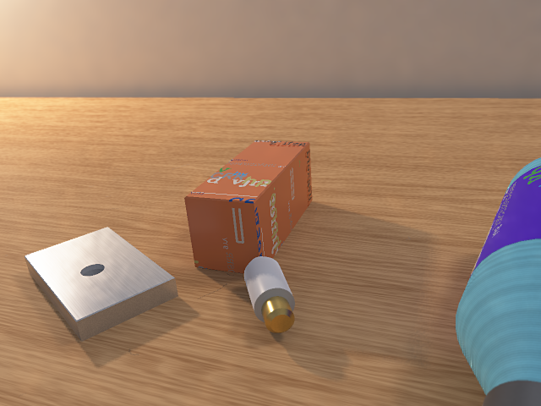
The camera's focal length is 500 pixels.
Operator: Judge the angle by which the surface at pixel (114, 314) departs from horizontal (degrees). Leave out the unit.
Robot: 90
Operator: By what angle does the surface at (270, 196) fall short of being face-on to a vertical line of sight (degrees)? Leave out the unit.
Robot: 90
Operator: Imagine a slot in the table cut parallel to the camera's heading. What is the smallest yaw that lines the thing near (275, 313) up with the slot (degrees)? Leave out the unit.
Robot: 10
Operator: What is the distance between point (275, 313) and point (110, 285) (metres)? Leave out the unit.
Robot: 0.096
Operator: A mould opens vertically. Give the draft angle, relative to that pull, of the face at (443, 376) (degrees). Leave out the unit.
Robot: 90
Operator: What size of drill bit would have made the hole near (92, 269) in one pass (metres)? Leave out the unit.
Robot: 0.013
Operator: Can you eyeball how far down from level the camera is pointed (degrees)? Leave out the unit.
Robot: 24
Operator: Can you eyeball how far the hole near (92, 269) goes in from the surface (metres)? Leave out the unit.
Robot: 0.003
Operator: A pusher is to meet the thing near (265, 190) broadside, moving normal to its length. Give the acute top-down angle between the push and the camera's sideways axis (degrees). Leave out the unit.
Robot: 22
